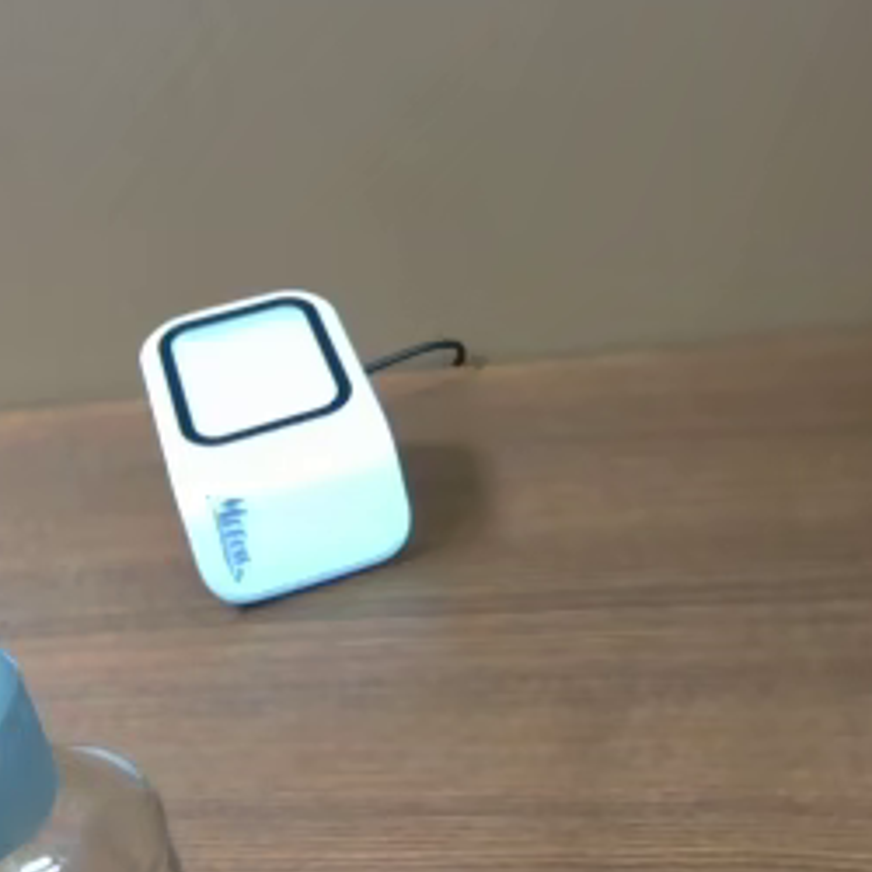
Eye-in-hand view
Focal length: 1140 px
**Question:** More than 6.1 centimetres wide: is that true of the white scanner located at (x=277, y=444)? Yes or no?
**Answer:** Yes

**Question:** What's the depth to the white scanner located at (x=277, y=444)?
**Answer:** 17.8 inches

